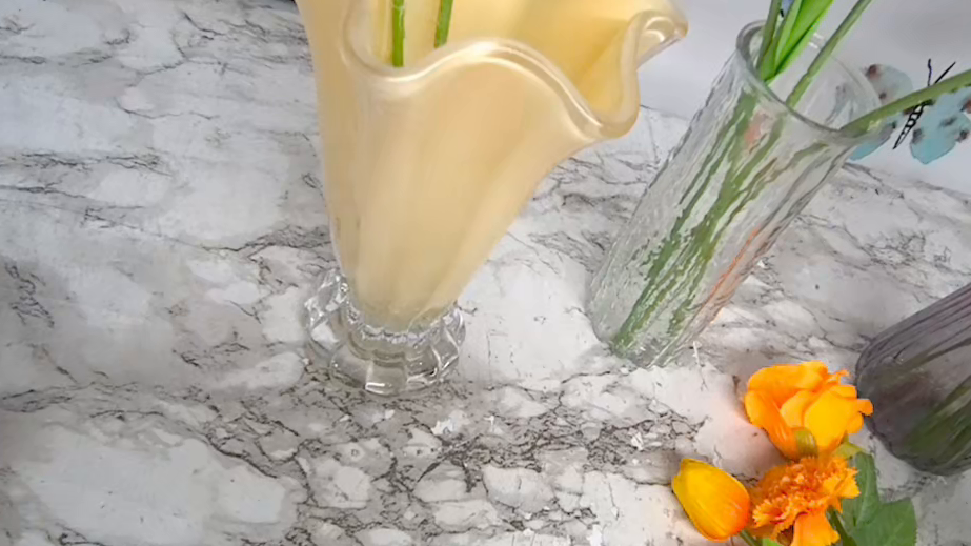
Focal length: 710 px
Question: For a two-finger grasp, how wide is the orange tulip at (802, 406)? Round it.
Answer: 6 centimeters.

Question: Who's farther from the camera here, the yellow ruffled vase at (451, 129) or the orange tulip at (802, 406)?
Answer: The orange tulip.

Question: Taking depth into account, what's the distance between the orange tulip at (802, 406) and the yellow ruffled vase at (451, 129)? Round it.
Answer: 30 centimeters.

